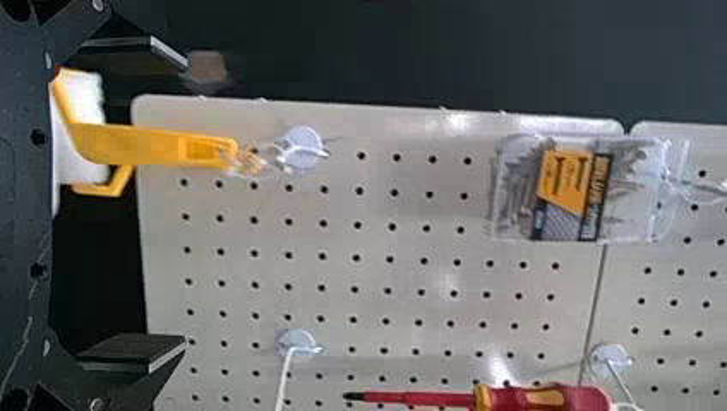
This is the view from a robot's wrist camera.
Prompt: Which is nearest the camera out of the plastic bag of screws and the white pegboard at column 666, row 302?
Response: The plastic bag of screws.

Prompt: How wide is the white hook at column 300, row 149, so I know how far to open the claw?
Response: 3.9 centimeters.

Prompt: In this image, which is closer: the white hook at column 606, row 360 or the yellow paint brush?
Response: The yellow paint brush.

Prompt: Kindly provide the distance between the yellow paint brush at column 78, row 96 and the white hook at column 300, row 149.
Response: 15.3 centimeters.

